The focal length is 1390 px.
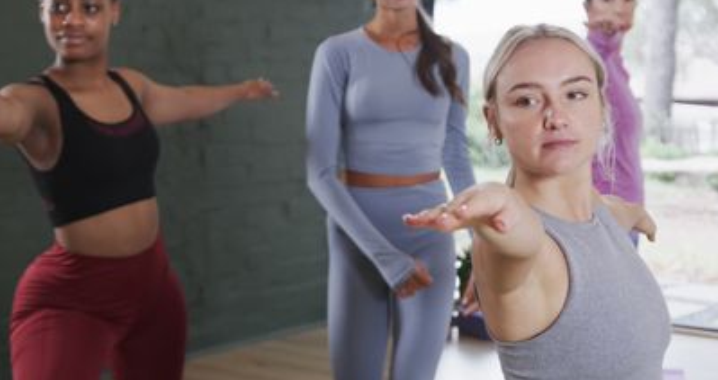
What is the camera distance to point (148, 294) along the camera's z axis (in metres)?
3.15

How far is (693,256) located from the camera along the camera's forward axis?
594 cm

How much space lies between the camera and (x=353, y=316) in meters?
3.32

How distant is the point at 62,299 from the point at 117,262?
0.16 metres

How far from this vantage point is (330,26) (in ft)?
20.0

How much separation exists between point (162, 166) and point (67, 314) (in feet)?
8.15

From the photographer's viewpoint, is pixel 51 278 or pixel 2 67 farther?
pixel 2 67

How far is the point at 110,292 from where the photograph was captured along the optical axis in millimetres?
3074

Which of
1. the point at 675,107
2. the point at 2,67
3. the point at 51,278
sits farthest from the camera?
the point at 675,107

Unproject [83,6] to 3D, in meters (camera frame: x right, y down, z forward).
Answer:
(-0.63, -0.42, 3.21)

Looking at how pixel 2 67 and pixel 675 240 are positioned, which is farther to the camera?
pixel 675 240

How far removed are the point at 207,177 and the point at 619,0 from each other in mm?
2107

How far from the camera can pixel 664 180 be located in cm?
591

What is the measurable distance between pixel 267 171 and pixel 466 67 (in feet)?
8.17

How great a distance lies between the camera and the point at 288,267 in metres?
6.02

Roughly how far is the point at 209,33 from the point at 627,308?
395 cm

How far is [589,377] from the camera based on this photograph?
1837 millimetres

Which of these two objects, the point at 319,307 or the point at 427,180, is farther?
the point at 319,307

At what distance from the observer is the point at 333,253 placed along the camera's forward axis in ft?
11.1

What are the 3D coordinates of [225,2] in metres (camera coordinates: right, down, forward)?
(-0.54, -0.76, 5.67)

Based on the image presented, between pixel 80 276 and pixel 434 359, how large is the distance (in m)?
0.84

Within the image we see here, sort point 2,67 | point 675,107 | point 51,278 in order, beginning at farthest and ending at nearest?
point 675,107 > point 2,67 > point 51,278

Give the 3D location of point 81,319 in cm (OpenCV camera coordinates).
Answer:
(-60, 28, 302)
